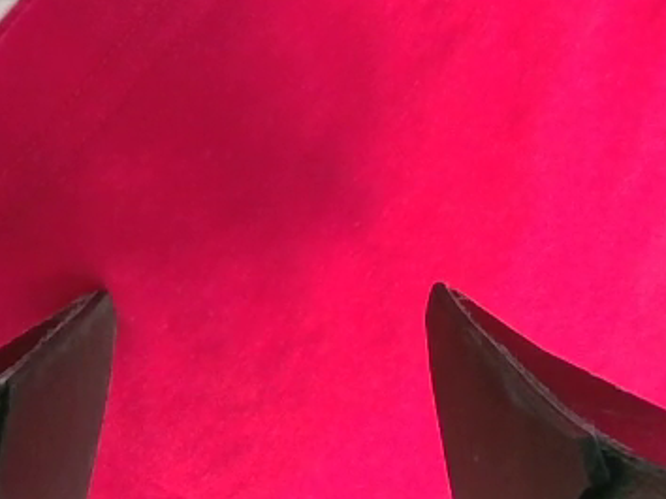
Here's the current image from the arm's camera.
From the camera, how far is point column 379, row 110? No need to be exact. Write numbers in words.
one hundred sixty-one millimetres

depth of point column 196, row 283
No need to be exact. Write numbers in words.
one hundred fifty-eight millimetres

How far away from the viewer does point column 586, row 430 sit? No need to be exact. Write numbers in words.
eighty-four millimetres

Point column 324, row 481 or point column 226, row 55, farther from camera?
point column 324, row 481

How far is point column 379, row 110 to point column 281, row 123? No need to be exact. Write numbers in words.
twenty-three millimetres

What distance is point column 55, row 134 from the camera at? No need to be exact. Write numbers in words.
one hundred thirty-two millimetres

From this vantage point, how far off is point column 281, row 123? No need to be exact. Write numbers in words.
one hundred fifty-two millimetres

